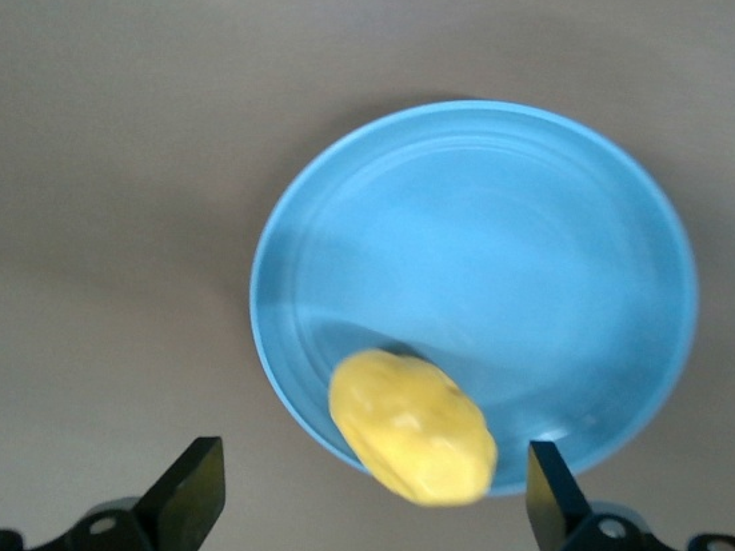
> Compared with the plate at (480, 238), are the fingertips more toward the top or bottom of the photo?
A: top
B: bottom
B
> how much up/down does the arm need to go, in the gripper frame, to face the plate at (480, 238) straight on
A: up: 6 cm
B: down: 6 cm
A
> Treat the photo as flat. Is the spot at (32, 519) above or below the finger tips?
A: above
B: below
B
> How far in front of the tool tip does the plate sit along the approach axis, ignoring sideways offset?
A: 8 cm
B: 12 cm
A
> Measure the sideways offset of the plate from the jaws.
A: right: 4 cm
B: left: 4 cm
A
